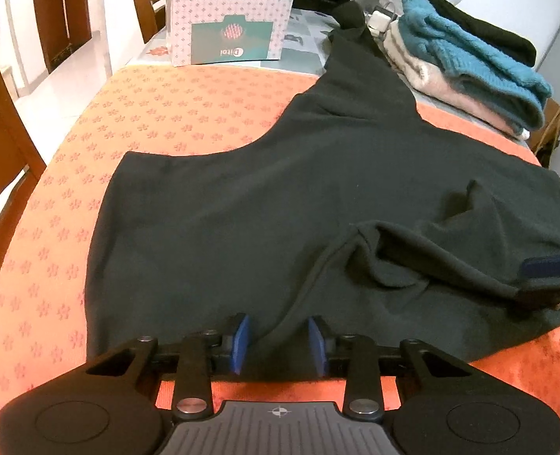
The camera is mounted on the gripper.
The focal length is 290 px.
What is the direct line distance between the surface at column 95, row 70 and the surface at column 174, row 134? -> 238.8 centimetres.
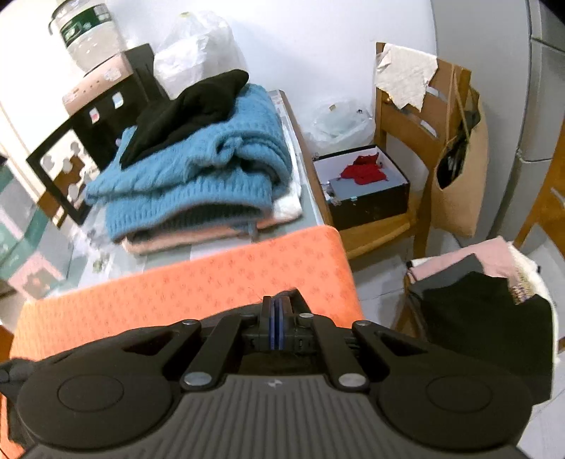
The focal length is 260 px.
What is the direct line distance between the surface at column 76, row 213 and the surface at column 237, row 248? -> 56.9 centimetres.
